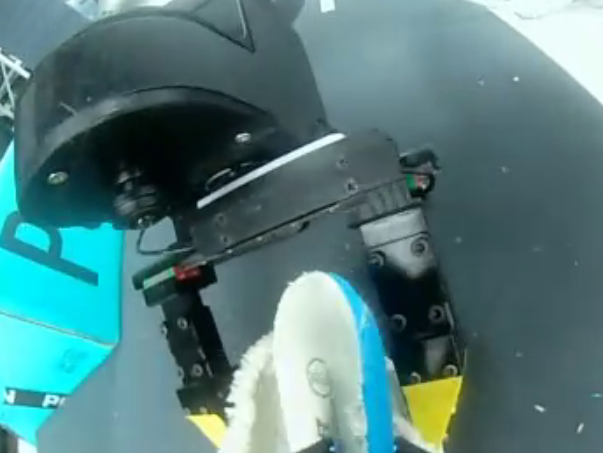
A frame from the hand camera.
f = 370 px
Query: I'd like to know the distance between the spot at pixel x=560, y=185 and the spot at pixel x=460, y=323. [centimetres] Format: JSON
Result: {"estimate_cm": 8.3}
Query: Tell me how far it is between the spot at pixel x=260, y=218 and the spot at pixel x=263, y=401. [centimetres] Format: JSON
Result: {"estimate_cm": 6.9}
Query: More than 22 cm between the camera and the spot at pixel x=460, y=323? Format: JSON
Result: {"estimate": false}
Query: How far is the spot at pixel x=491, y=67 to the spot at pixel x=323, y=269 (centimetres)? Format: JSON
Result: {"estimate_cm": 16.4}
